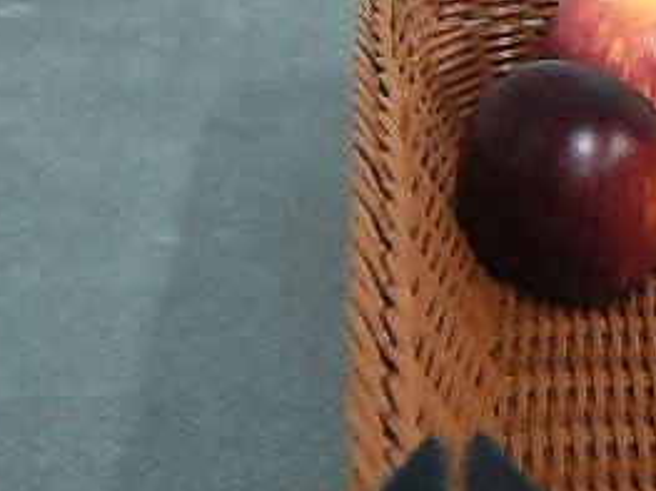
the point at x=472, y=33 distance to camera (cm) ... 40
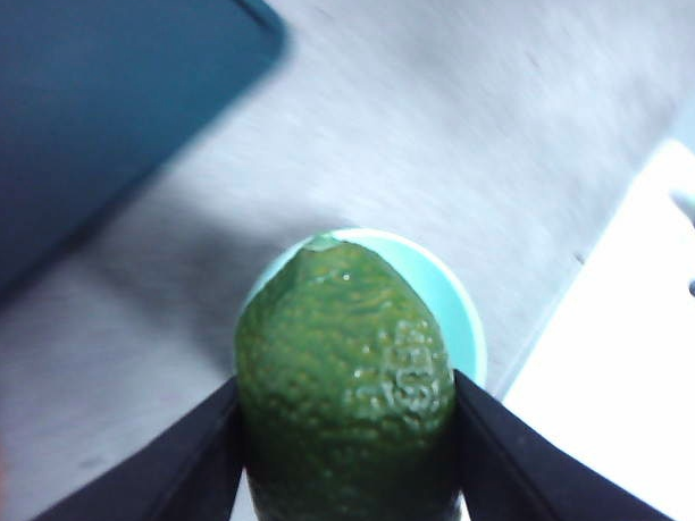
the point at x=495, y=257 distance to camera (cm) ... 35
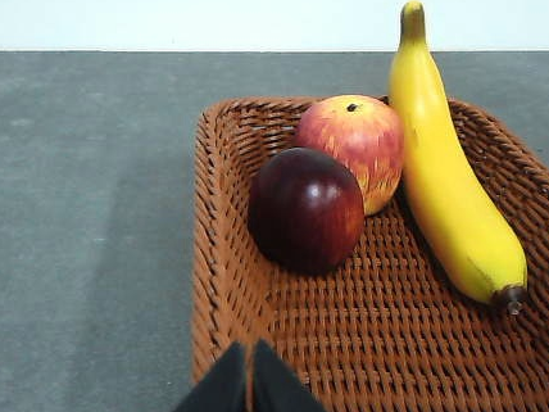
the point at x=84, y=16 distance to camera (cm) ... 65
